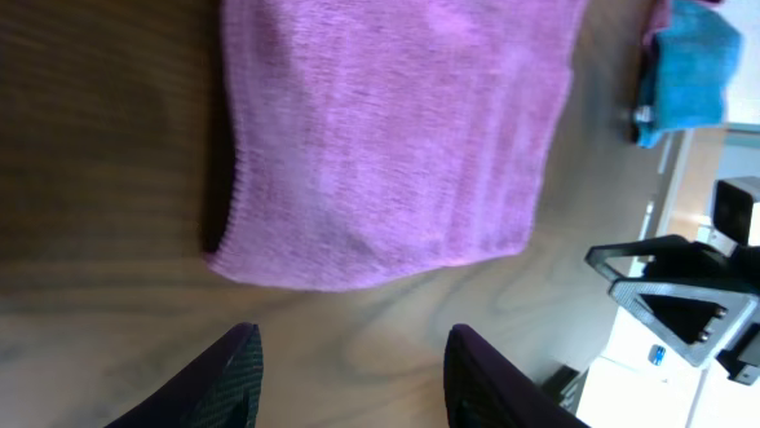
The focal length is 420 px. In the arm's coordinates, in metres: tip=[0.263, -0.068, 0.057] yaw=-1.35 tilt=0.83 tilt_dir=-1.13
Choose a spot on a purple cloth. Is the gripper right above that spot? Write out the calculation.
Purple cloth: pixel (400, 58)
Going straight down, the gripper lands at: (190, 250)
Gap right in the picture ≈ 0.107 m
Gap up in the picture ≈ 0.065 m
Picture right, in the arm's axes = (cos(yaw), sin(yaw)) = (cos(-1.35), sin(-1.35)) = (0.219, -0.976)
Picture up, in the arm's axes = (-sin(yaw), cos(yaw)) = (0.976, 0.219)
Move = gap right * picture right + gap up * picture up = 0.107 * (0.219, -0.976) + 0.065 * (0.976, 0.219) = (0.087, -0.090) m
New position = tip + move = (0.263, -0.068) + (0.087, -0.090) = (0.350, -0.158) m
Distance to move = sqrt(0.087^2 + (-0.090)^2) = 0.125 m
Lined up (within 0.02 m)? 0.125 >= 0.02, so no
